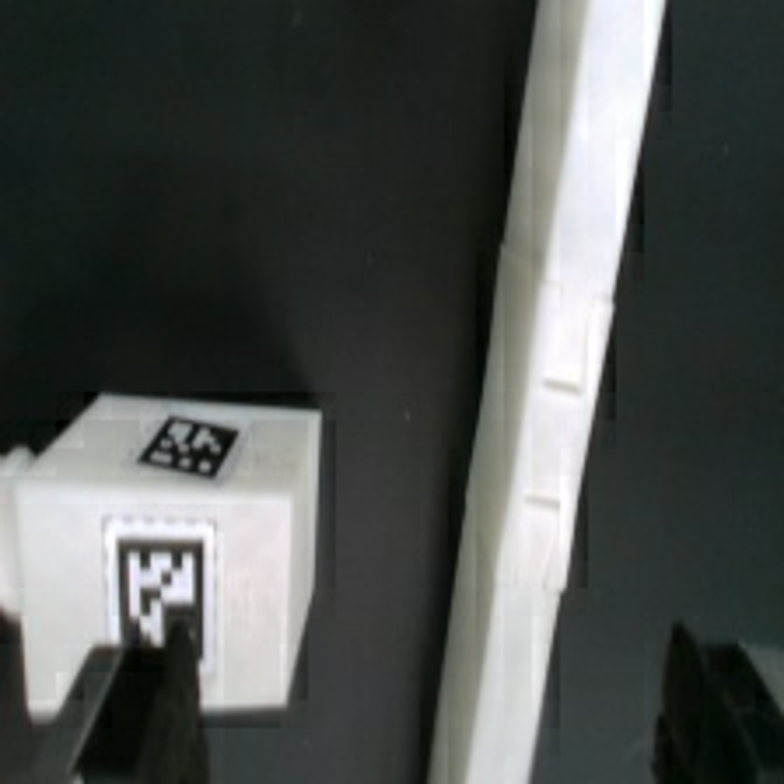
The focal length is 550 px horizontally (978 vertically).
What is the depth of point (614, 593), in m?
0.210
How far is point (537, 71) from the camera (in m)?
0.160
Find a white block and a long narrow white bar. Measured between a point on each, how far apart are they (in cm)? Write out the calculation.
White block: at (145, 516), depth ≈ 13.6 cm
Long narrow white bar: at (593, 61), depth ≈ 13.9 cm
Offset in the image plane ≈ 12.8 cm
Depth offset = 13.9 − 13.6 = 0.3 cm
Distance = √(offset in the image plane² + depth offset²) = √(12.8² + 0.3²) = 12.8 cm
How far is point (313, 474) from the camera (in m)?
0.172
